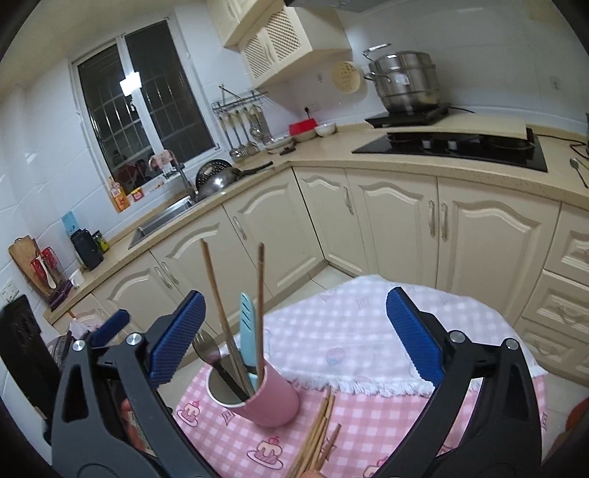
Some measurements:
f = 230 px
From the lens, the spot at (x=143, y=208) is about 131.5 centimeters away.
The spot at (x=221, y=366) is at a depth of 22.6 centimeters.
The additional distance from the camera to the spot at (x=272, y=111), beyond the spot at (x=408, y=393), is 144.7 centimeters.
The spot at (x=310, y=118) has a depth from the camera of 169.5 centimeters.
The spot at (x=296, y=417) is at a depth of 22.5 centimeters.
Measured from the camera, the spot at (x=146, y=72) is 110.1 centimeters away.
